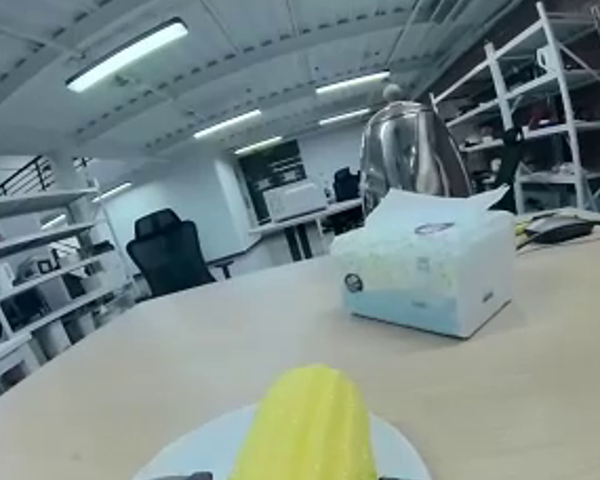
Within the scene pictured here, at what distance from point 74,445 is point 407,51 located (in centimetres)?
580.8

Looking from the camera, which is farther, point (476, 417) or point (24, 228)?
point (24, 228)

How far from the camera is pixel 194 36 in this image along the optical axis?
10.305 feet

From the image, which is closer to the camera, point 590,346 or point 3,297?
point 590,346

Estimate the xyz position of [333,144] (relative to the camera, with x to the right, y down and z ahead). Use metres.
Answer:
(0.554, -1.611, 5.414)

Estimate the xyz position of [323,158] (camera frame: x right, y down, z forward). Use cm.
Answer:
(38.1, -135.8, 541.3)

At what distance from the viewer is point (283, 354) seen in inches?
10.58

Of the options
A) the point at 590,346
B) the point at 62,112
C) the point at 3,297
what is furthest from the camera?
the point at 62,112

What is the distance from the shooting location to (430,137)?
1.211ft

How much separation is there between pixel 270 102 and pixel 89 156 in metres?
2.947

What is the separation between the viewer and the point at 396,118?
1.308 feet

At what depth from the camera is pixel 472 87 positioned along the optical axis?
3.885 meters

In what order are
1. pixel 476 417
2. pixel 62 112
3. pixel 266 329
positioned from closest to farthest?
pixel 476 417 → pixel 266 329 → pixel 62 112

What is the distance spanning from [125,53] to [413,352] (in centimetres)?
310.6

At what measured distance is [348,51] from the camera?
14.666 ft

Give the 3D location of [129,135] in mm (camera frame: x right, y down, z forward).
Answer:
(-2662, -1752, 4805)

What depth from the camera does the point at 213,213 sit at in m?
5.197

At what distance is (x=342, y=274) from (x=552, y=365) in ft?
0.608

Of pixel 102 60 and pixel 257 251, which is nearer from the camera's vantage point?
pixel 102 60

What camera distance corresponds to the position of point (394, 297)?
246 mm

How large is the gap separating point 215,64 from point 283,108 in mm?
1615

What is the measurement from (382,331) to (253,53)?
4.413 metres

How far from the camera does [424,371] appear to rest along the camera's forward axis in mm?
186
